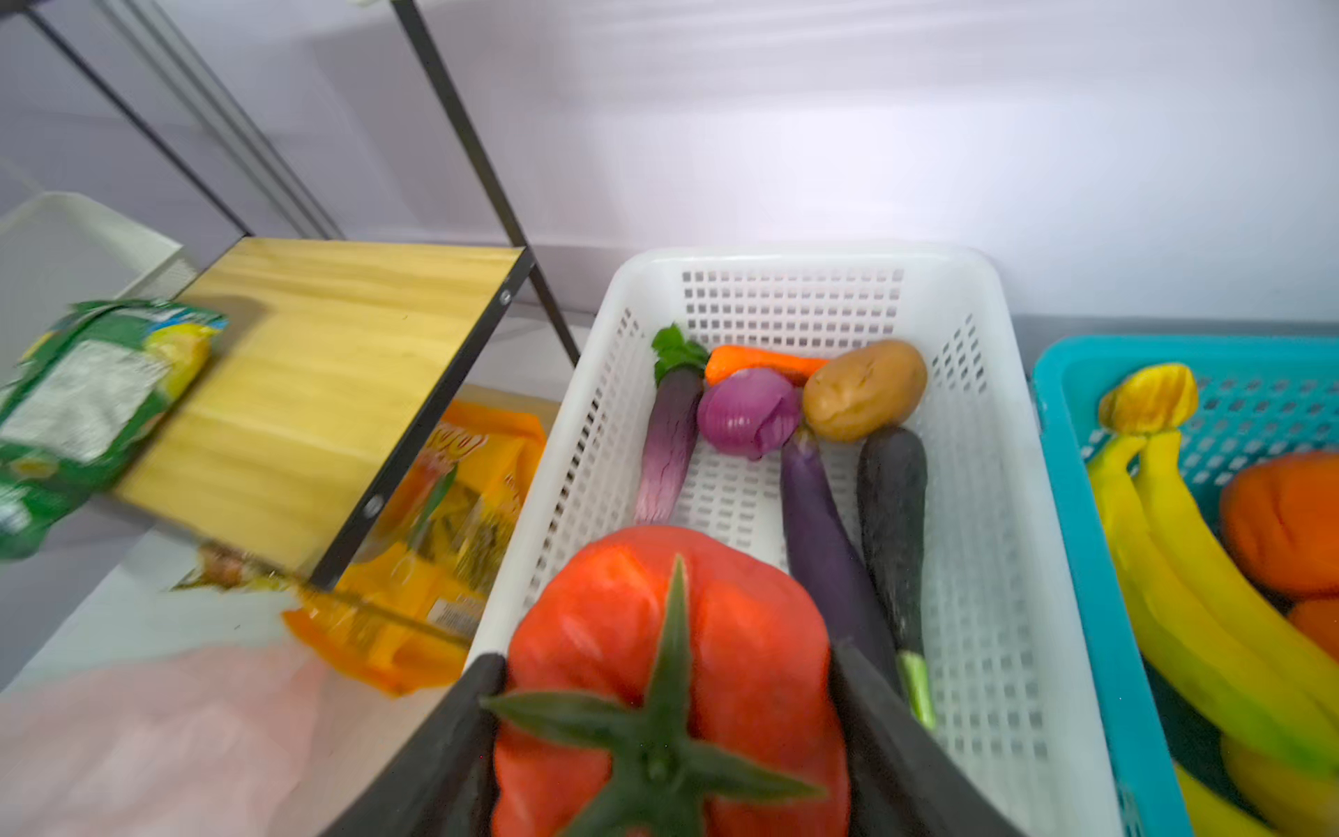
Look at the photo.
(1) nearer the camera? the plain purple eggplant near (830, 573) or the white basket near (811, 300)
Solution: The plain purple eggplant is nearer the lens.
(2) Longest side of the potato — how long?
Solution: It's about 0.088 meters long.
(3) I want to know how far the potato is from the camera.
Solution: About 0.318 meters.
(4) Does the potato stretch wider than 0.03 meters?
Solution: yes
